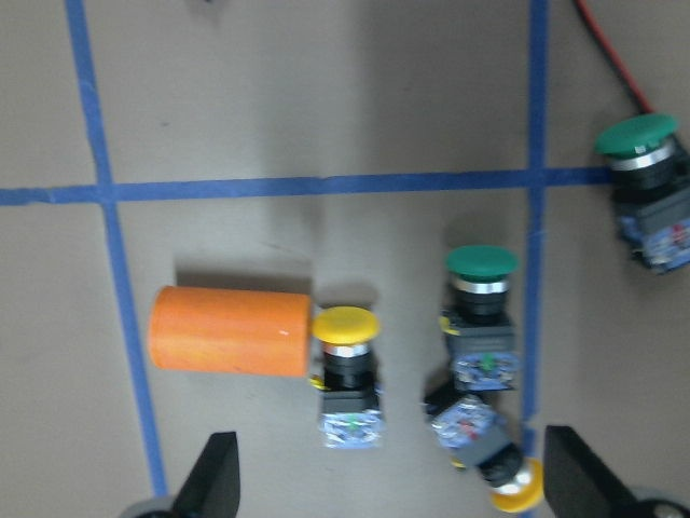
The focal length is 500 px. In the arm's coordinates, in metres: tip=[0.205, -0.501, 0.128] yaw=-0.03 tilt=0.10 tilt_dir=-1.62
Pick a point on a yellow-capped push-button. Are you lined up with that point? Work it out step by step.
Yellow-capped push-button: at (343, 324)
Spot straight below the gripper: (371, 316)
Offset right in the picture ≈ -0.016 m
Offset up in the picture ≈ -0.002 m
Picture right, in the arm's axes = (cos(yaw), sin(yaw)) = (cos(-0.03), sin(-0.03)) = (1.000, -0.030)
Picture up, in the arm's axes = (-sin(yaw), cos(yaw)) = (0.030, 1.000)
Move = offset right × picture right + offset up × picture up = -0.016 × (1.000, -0.030) + (-0.002) × (0.030, 1.000) = (-0.016, -0.002) m
Goal = tip + move = (0.205, -0.501) + (-0.016, -0.002) = (0.189, -0.503) m
Distance to move = √((-0.016)² + (-0.002)²) = 0.016 m
Lined up (within 0.02 m)? 0.016 < 0.02, so yes
